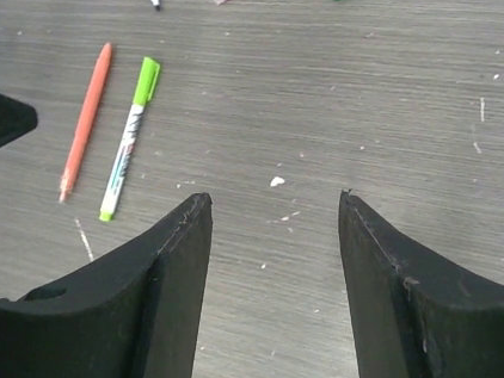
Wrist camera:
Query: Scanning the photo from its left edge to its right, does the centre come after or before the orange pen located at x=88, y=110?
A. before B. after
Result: B
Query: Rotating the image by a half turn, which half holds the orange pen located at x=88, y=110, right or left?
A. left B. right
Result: B
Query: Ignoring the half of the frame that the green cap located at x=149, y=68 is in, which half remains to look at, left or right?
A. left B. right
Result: B
